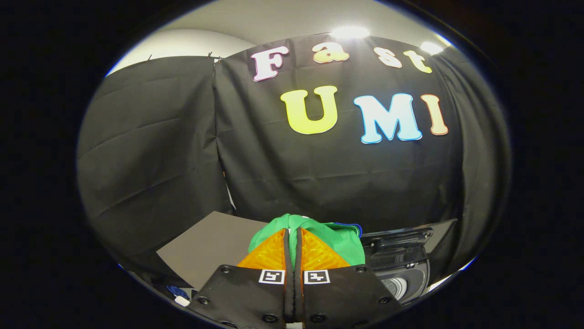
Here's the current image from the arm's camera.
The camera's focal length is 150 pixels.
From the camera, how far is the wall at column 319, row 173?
roughly 0.839 m
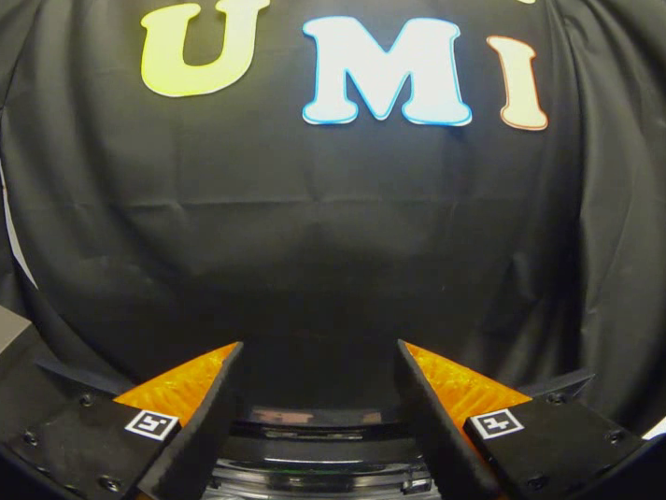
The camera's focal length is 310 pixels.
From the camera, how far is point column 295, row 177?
roughly 0.615 m
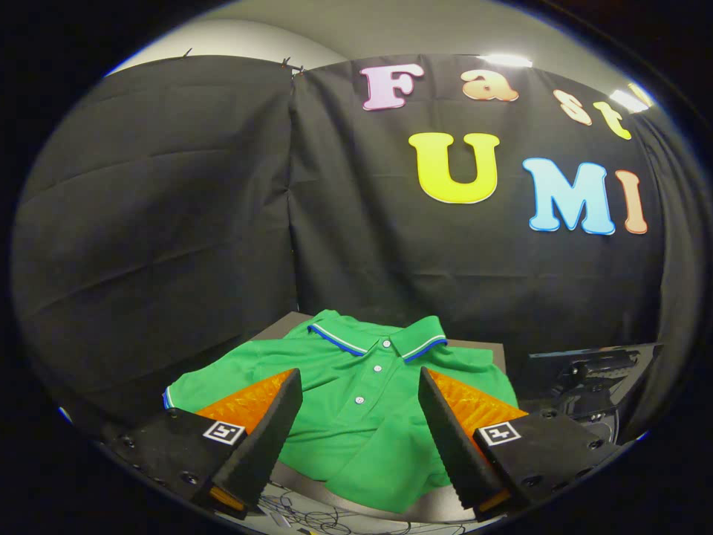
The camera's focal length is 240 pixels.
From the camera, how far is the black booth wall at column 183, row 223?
roughly 0.575 m
